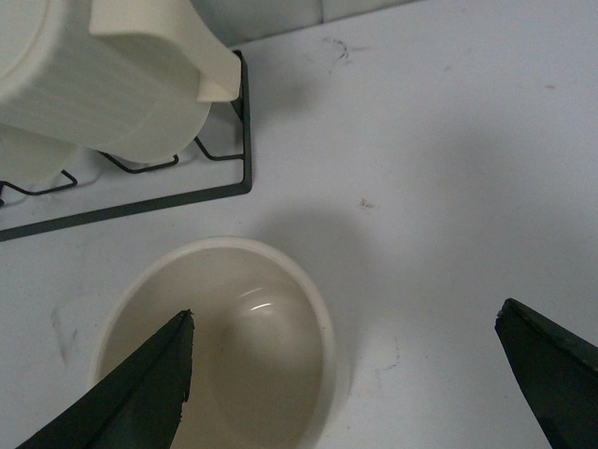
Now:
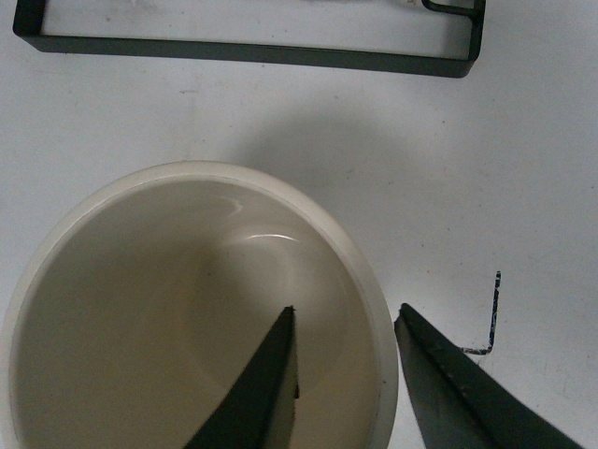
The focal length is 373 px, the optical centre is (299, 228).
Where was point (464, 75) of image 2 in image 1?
[252, 191]
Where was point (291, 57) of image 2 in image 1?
[143, 207]
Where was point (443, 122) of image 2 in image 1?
[243, 223]
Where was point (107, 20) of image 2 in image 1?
[30, 213]
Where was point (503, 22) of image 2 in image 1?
[272, 155]
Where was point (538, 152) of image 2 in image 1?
[306, 225]
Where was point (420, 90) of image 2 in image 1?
[226, 207]
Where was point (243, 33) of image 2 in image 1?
[113, 200]
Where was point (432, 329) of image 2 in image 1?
on the gripper
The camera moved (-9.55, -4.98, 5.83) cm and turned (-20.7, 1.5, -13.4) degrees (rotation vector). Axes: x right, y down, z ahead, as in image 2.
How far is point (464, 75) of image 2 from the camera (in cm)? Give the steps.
Same point in image 1: (252, 191)
Lens distortion: small
Corrected for the turn = (252, 191) rotated by (20.7, -1.5, 13.4) degrees = (264, 31)
Parallax in x = 264 − 464 = -200 px
Pixels from centre = 264 − 299 = -35 px
Depth = (focal length × move right − pixels from centre × move ahead) ÷ parallax = (373 × (-9.55) − (-35) × 5.83) ÷ (-200) = (-3562.15 − (-204.05)) ÷ (-200) = -3358.1 ÷ (-200) = 16.8 cm
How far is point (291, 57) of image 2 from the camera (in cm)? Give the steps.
Same point in image 1: (143, 207)
Lens distortion: small
Corrected for the turn = (143, 207) rotated by (20.7, -1.5, 13.4) degrees = (140, 19)
Parallax in x = 140 − 291 = -151 px
Pixels from centre = 140 − 299 = -159 px
Depth = (focal length × move right − pixels from centre × move ahead) ÷ parallax = (373 × (-9.55) − (-159) × 5.83) ÷ (-151) = (-3562.15 − (-926.97)) ÷ (-151) = -2635.18 ÷ (-151) = 17.5 cm
